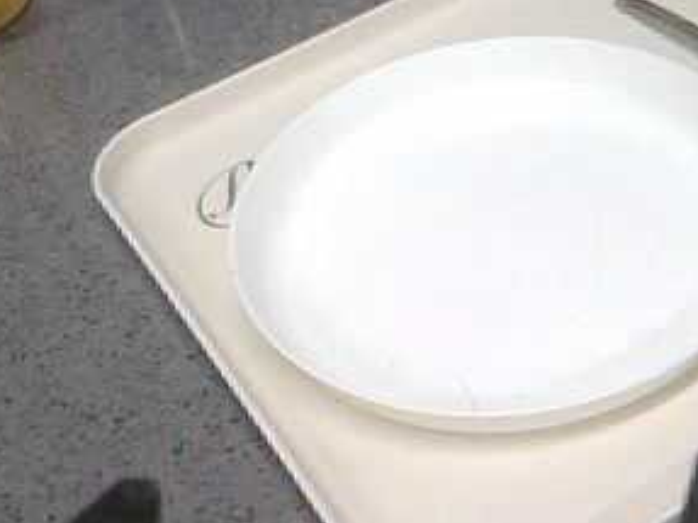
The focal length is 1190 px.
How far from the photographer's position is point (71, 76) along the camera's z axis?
534mm

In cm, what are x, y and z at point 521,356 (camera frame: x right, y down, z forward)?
(5.4, 2.9, 36.7)

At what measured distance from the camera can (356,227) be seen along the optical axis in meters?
0.423

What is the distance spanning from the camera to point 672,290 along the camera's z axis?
1.224 feet

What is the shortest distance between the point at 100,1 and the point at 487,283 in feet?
0.909

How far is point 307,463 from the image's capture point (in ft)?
1.162

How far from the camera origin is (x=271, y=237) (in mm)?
418

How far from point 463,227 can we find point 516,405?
0.268ft

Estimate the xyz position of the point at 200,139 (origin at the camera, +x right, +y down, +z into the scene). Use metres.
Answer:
(-0.058, -0.048, 0.480)

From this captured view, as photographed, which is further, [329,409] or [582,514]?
[329,409]

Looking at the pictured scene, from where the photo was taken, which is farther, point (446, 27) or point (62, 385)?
point (446, 27)

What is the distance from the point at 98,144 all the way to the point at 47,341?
0.351ft

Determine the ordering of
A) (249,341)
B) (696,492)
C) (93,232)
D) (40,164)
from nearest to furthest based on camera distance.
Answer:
1. (696,492)
2. (249,341)
3. (93,232)
4. (40,164)

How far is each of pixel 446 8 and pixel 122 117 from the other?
0.144 metres

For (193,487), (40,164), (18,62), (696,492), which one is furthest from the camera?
(18,62)

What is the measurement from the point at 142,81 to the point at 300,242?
141 millimetres

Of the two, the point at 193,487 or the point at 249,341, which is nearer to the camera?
the point at 193,487

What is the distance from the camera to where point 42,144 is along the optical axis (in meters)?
0.500

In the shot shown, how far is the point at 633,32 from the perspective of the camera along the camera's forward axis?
1.573ft

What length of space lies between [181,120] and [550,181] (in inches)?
6.03

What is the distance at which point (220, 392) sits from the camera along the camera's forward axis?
38.4 cm

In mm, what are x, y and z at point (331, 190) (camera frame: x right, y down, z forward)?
(-6, -26, 437)

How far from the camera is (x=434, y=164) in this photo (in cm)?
44.1
